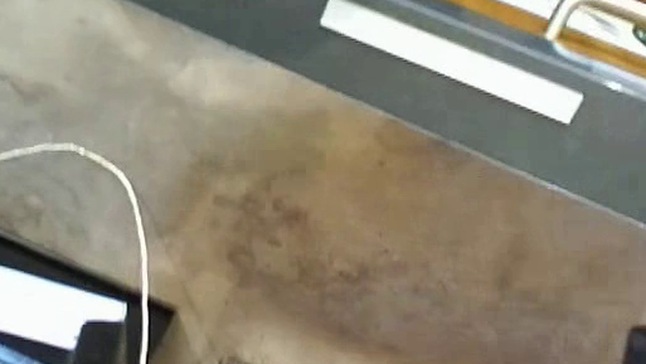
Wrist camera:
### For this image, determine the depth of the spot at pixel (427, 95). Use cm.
approx. 46.1 centimeters

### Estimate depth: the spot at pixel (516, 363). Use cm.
approx. 50.5 centimeters

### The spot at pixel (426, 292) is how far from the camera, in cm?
approx. 49.9 centimeters

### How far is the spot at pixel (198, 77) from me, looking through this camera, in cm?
approx. 47.3 centimeters

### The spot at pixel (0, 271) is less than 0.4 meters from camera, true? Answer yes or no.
no

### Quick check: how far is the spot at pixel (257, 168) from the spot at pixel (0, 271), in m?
approx. 0.156 meters

